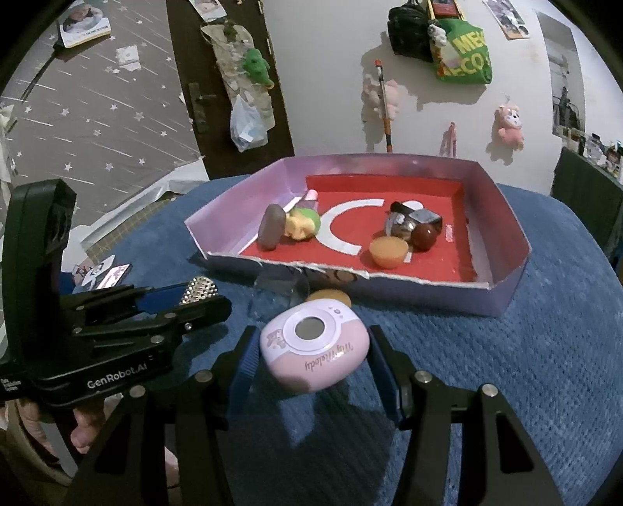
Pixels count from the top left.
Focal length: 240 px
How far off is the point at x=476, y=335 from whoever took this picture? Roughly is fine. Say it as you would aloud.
Fifteen centimetres.
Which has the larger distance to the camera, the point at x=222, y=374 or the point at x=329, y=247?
The point at x=329, y=247.
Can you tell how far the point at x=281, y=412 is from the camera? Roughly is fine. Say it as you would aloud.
Fourteen centimetres.
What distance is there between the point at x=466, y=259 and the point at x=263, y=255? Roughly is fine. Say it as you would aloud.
Twenty-two centimetres.
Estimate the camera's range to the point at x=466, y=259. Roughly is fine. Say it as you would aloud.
Twenty centimetres.
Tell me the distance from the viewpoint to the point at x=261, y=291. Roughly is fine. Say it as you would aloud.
Eighteen centimetres.
